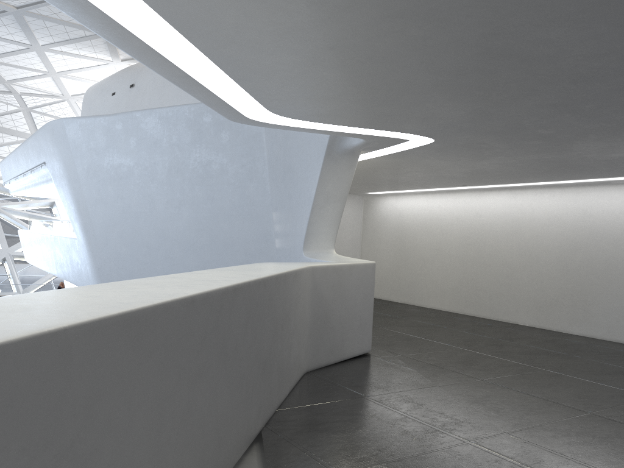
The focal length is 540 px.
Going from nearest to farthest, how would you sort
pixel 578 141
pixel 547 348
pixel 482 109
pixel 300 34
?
pixel 300 34 → pixel 482 109 → pixel 578 141 → pixel 547 348

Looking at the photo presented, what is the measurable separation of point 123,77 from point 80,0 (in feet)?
97.7

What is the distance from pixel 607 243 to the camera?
13258 mm

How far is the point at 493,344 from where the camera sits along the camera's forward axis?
11761 millimetres

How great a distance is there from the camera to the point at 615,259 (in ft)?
42.9

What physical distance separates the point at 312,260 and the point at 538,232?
23.0ft

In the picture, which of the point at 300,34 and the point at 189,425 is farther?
the point at 300,34

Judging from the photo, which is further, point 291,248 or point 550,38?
point 291,248

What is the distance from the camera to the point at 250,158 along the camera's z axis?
47.6ft

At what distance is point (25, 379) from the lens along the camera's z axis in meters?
2.09

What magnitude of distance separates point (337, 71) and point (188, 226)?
10.9 m

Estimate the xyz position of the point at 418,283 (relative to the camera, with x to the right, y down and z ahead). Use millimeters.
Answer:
(3623, 1662, 18305)

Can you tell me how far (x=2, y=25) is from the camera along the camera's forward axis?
32.5 m

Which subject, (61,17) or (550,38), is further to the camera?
(61,17)

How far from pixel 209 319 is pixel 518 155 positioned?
7.93m

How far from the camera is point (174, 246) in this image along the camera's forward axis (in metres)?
15.8

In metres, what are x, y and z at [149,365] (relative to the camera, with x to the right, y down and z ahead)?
(-0.94, 0.76, 3.12)

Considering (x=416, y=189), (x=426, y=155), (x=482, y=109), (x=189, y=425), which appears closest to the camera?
(x=189, y=425)

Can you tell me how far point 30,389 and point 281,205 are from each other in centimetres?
1130

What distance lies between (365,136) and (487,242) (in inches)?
338

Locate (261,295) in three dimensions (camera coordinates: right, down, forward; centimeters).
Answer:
(-52, 63, 553)

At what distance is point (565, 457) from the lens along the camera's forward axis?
5535mm

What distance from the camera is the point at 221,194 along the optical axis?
590 inches
